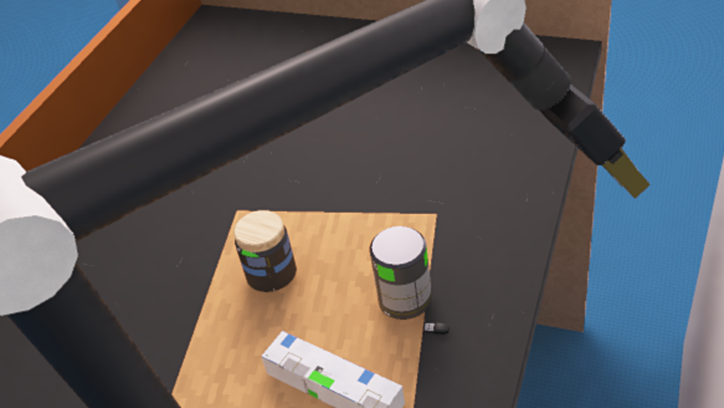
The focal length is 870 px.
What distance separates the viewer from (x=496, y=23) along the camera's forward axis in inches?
28.13

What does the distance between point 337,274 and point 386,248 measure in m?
0.150

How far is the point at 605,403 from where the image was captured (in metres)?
2.013

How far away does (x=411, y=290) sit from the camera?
3.685ft

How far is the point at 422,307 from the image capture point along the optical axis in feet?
3.799

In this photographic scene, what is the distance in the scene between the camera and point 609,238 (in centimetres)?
238.0

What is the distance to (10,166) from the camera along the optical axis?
0.466m

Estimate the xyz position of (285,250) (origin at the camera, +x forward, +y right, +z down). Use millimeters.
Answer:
(1193, -105, 64)

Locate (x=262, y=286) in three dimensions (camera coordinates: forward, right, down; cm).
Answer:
(121.7, -13.8, 11.5)

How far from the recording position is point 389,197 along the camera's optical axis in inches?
52.81

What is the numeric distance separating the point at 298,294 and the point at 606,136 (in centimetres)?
58.6

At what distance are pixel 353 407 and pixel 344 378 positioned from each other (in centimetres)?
3.6

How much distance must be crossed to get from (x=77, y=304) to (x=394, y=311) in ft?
2.301

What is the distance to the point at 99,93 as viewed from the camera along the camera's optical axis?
155.7cm

